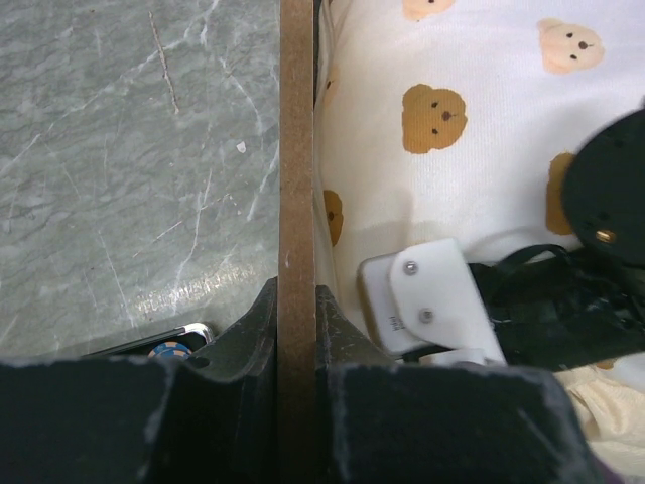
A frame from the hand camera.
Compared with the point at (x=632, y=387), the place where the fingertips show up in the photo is higher.
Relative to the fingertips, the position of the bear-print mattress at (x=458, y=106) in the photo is higher.
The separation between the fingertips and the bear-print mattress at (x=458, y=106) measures 5.0in.
